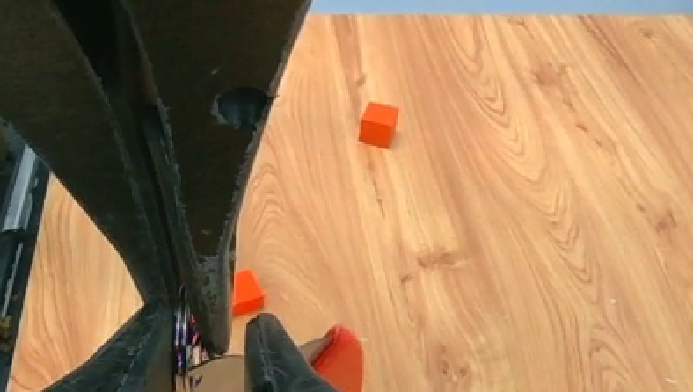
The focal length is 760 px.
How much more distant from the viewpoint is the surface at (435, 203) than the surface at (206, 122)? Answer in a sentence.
That's about 19 inches.
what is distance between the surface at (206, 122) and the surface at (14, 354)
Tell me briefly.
16 inches
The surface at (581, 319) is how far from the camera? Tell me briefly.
Roughly 21 inches.
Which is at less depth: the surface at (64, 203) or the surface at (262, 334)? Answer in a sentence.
That's the surface at (262, 334).
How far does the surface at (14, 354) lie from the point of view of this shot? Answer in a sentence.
I'd say 17 inches.
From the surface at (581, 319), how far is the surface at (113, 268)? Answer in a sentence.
That's roughly 12 inches.
